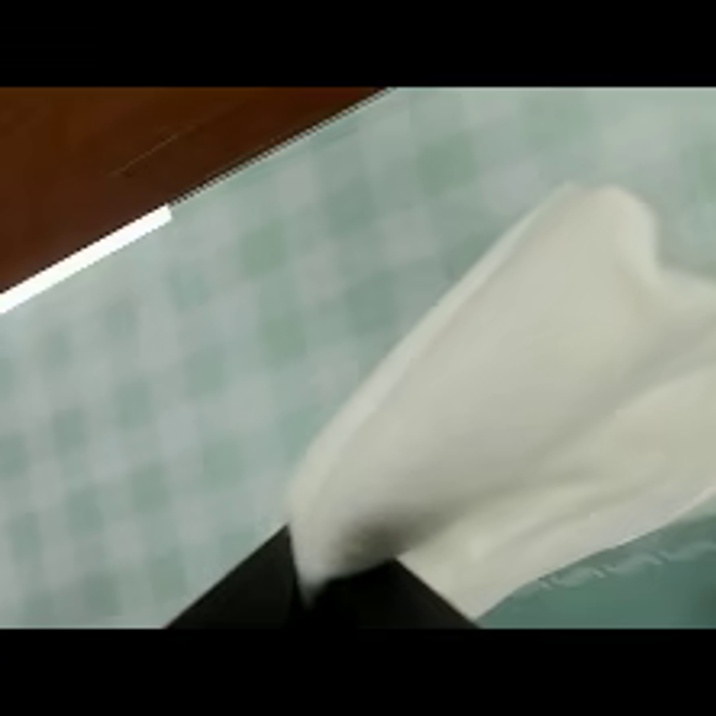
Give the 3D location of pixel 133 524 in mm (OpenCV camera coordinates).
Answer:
(-201, 149, 646)

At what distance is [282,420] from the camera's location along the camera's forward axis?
0.598 metres

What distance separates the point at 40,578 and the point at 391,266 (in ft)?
1.464

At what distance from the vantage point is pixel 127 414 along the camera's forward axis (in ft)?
2.173

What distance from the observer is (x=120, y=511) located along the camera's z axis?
2.141 feet

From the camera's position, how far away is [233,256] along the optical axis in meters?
0.631

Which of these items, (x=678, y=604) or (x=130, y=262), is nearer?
(x=678, y=604)

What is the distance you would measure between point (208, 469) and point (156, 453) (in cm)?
5.7

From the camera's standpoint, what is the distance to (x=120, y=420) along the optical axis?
66.4 centimetres

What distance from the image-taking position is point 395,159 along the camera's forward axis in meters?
0.581

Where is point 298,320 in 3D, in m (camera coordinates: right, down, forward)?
(-0.049, -0.030, 0.605)

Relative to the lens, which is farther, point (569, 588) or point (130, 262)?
point (130, 262)

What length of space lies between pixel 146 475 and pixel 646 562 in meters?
0.409

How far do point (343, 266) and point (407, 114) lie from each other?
12.4 cm

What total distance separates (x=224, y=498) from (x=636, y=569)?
1.051 ft

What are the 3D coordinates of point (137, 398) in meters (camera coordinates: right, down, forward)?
(-0.201, 0.036, 0.660)

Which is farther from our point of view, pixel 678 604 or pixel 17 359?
pixel 17 359

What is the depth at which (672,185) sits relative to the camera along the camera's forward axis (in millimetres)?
502

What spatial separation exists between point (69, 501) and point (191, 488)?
0.141m

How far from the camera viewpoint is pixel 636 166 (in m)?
0.511

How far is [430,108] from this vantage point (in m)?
0.573
